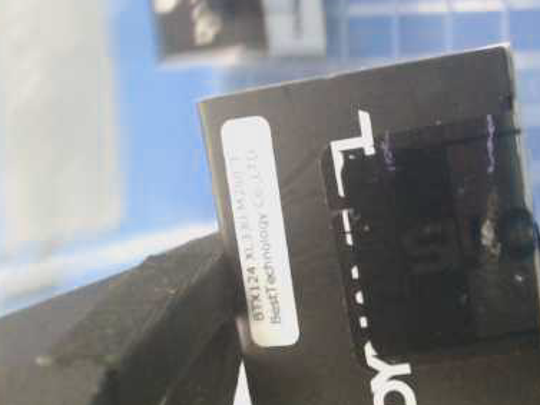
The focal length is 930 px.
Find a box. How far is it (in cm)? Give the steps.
Pixel: (374, 202)
Edge pixels: (242, 288), (536, 239)
Size in pixels = sqrt((536 - 242)**2 + (288 - 239)**2) = 298 px
Actual size ~ 4.2 cm
Distance from the camera = focal length * actual size / size in pixels = 930 * 4.2 / 298 = 13.1 cm
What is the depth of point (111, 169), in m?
0.350
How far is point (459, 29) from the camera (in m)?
0.377
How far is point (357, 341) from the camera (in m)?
0.132
